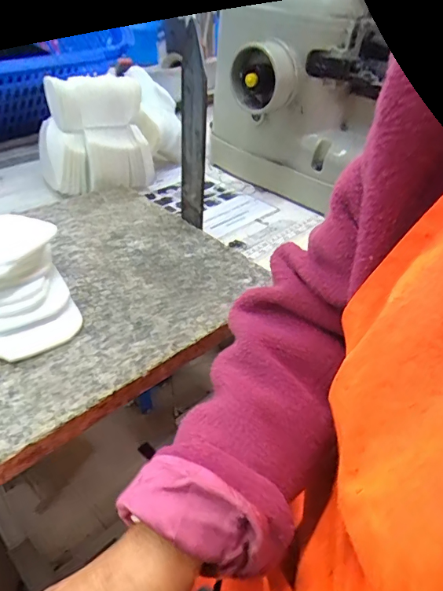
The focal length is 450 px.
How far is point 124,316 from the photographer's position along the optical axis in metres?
0.411

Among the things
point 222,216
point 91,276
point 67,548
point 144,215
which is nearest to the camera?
point 91,276

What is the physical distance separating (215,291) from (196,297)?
0.85 inches

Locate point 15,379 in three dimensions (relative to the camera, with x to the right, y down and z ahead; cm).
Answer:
(-15.7, 6.4, 34.2)

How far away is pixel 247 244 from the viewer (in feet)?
1.896

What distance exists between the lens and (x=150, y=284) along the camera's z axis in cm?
45.0

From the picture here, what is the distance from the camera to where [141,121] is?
632mm

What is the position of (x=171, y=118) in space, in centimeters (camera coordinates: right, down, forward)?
(-8.2, -29.3, 74.4)

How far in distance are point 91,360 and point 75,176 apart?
33.8cm

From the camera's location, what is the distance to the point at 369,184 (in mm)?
215

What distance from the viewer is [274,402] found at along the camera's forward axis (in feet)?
0.864

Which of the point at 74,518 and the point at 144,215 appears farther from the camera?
the point at 74,518

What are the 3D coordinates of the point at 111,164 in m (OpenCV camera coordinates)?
(-0.152, -0.182, 0.625)

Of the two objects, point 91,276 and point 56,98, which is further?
point 56,98

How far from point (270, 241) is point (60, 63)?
1.430 ft

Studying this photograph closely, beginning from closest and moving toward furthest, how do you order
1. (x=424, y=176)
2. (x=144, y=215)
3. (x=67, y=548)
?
1. (x=424, y=176)
2. (x=144, y=215)
3. (x=67, y=548)

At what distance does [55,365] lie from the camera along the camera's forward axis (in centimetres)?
35.8

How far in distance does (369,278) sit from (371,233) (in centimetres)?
2.5

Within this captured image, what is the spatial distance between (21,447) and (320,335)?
0.212 meters

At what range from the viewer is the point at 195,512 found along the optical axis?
0.723 ft

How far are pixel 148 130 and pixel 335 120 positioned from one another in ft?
0.870

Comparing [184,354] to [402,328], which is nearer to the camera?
[402,328]

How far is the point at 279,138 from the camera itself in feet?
2.187
